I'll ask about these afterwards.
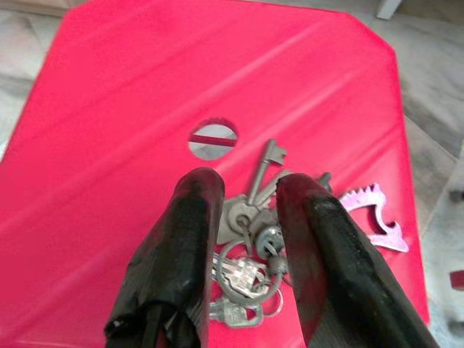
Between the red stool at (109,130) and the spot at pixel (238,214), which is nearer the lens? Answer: Out of the spot at pixel (238,214) and the red stool at (109,130), closest to the camera is the spot at pixel (238,214).
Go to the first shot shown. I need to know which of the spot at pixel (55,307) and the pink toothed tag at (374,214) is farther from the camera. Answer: Of the spot at pixel (55,307) and the pink toothed tag at (374,214), the one sitting further away is the pink toothed tag at (374,214).
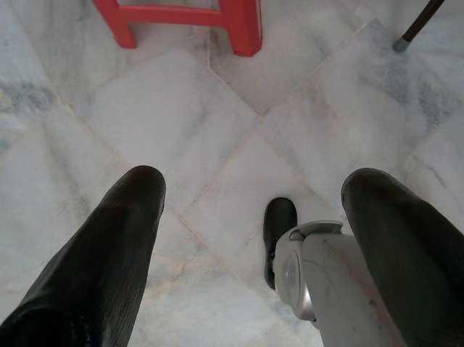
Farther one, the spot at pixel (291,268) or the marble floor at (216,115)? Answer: Checking the spot at pixel (291,268) against the marble floor at (216,115), the farther from the camera turns out to be the marble floor at (216,115).
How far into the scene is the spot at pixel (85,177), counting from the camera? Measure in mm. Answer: In this image, the depth of the spot at pixel (85,177) is roughly 665 millimeters.
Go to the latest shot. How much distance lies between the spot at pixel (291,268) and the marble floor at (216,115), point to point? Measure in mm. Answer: Going straight from the spot at pixel (291,268) to the marble floor at (216,115) covers 412 millimeters.
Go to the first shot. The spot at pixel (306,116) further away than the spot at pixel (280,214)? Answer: yes
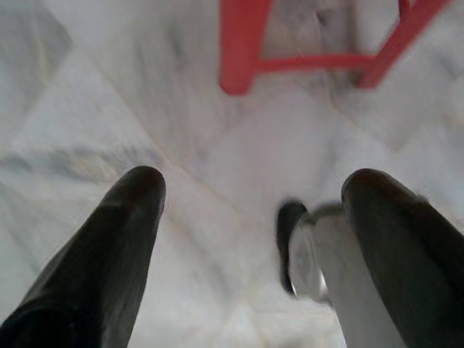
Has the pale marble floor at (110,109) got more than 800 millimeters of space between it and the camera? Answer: no
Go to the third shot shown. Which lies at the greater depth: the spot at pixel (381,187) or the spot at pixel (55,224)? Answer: Checking the spot at pixel (381,187) against the spot at pixel (55,224), the farther from the camera turns out to be the spot at pixel (55,224).
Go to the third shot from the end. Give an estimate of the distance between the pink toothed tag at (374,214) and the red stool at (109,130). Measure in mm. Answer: The distance from the pink toothed tag at (374,214) to the red stool at (109,130) is 174 millimeters.
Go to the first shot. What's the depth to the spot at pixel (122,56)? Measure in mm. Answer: The spot at pixel (122,56) has a depth from the camera of 213 millimeters.
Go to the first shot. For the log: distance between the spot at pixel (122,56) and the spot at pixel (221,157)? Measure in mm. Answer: Measured in 3D, the distance from the spot at pixel (122,56) to the spot at pixel (221,157) is 111 millimeters.
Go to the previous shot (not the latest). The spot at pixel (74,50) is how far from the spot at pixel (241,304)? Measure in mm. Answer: The spot at pixel (241,304) and the spot at pixel (74,50) are 693 millimeters apart.
